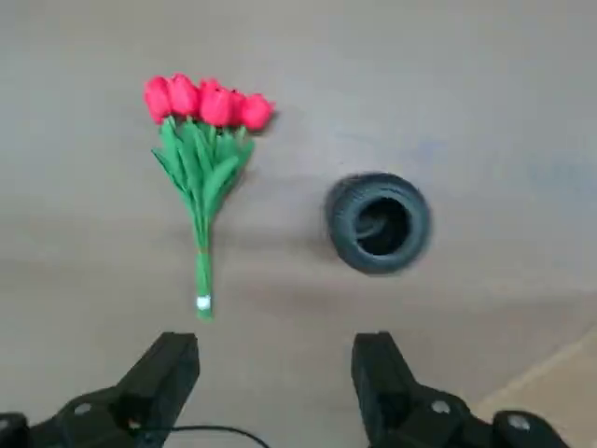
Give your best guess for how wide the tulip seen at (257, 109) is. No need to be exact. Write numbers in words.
four centimetres
